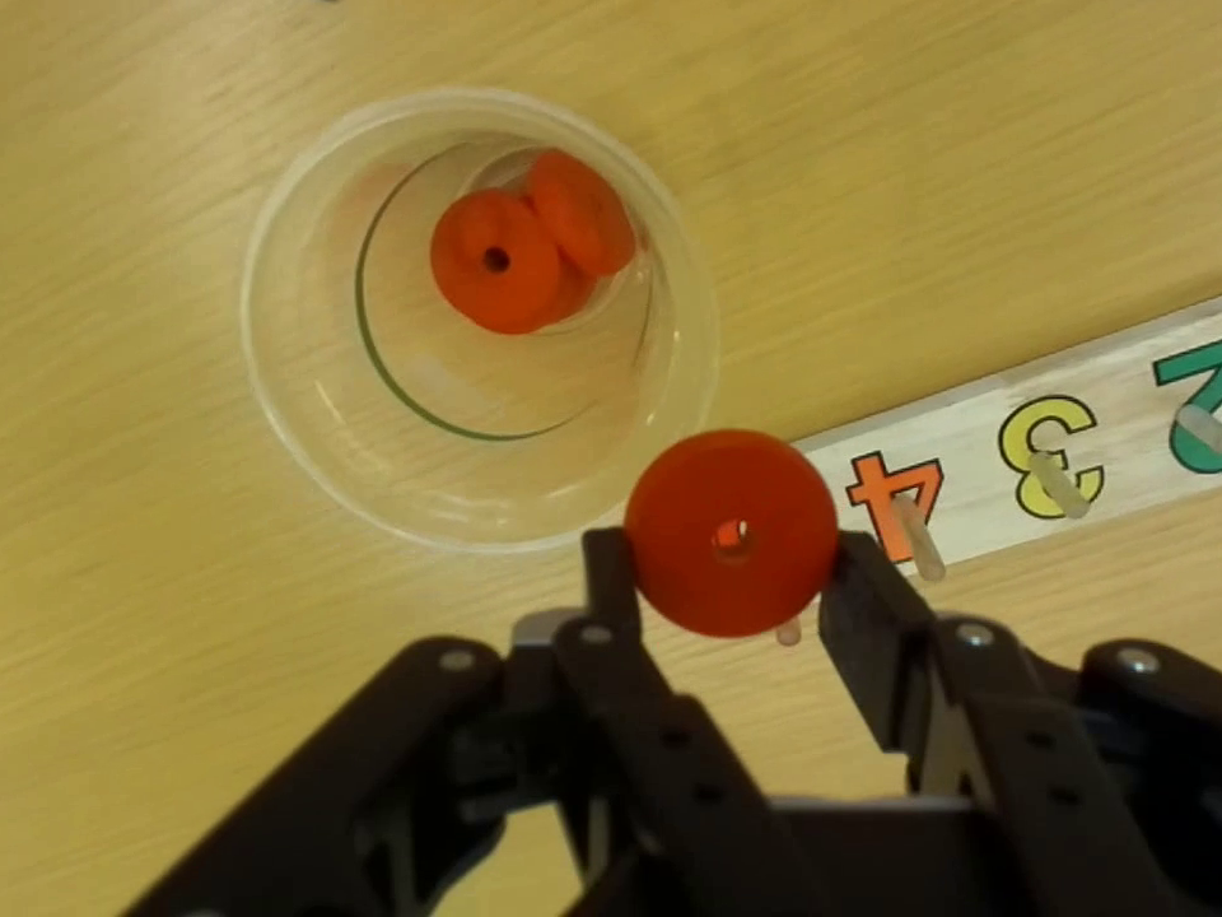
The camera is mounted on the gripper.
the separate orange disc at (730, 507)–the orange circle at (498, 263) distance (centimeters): 12.5
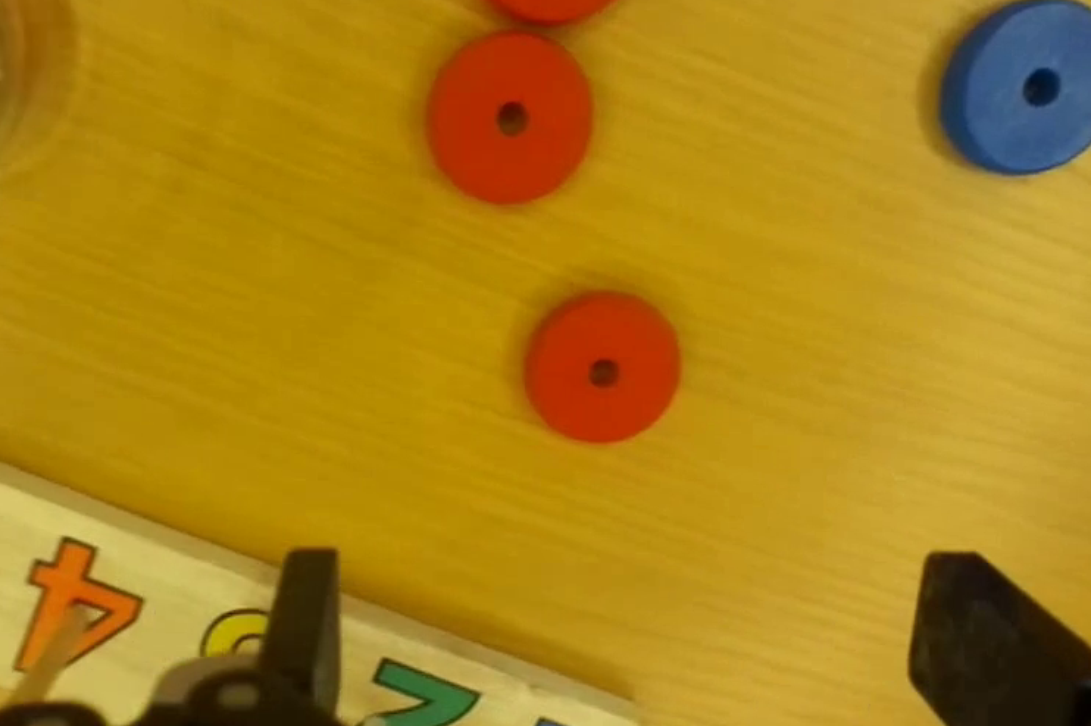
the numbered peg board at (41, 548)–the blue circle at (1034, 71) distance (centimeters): 25.6
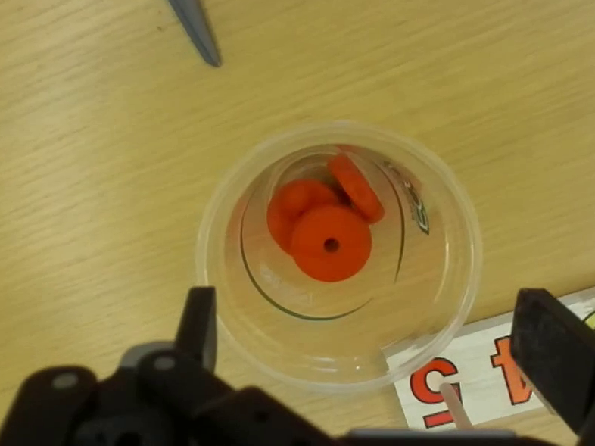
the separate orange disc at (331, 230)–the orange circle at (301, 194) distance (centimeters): 2.2
